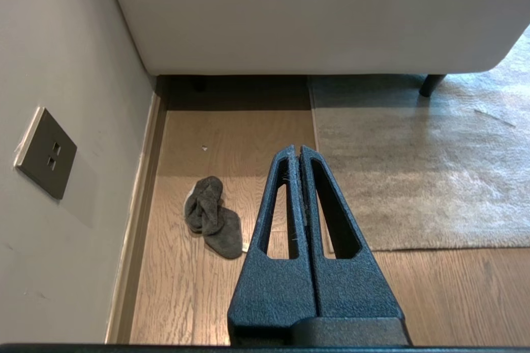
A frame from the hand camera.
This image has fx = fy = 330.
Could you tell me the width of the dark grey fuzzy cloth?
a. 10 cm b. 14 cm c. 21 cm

a

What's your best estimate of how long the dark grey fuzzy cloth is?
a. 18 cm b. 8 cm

a

